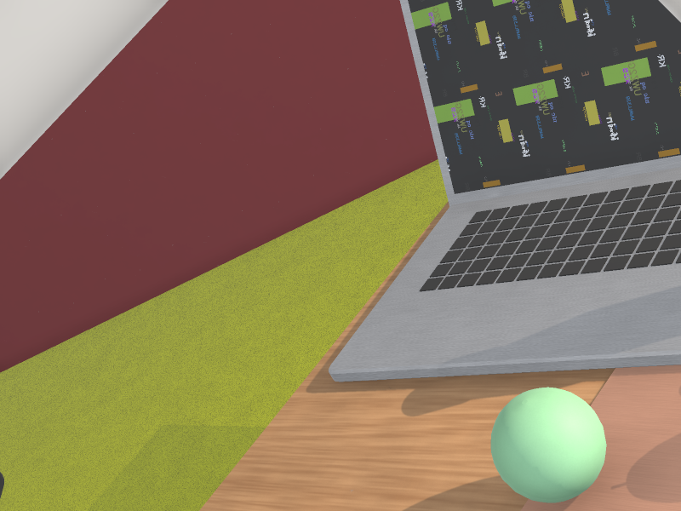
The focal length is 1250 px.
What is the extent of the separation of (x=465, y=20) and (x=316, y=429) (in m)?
0.38

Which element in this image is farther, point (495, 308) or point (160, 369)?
point (160, 369)

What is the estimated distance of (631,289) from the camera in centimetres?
86.7

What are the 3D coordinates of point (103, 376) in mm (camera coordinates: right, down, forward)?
(-649, 332, 3416)

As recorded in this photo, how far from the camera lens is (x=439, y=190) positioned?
3352 mm

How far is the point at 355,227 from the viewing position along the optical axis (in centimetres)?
342.0

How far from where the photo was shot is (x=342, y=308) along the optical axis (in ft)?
9.99

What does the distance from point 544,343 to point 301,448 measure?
7.96 inches

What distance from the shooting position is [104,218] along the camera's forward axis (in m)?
3.61

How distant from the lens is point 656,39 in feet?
3.16

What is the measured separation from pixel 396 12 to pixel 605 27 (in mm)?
2412

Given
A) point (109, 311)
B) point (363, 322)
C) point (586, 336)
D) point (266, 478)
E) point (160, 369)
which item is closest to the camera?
point (586, 336)

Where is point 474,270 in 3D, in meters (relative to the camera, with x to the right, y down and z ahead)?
(0.107, 0.012, 1.000)

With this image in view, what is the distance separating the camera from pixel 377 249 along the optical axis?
3.23 metres

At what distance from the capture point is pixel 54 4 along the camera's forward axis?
0.47 metres

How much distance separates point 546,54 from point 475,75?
7.4 cm

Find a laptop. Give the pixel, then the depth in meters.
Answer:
[540,194], 1.058 meters

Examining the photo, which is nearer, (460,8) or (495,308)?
(495,308)
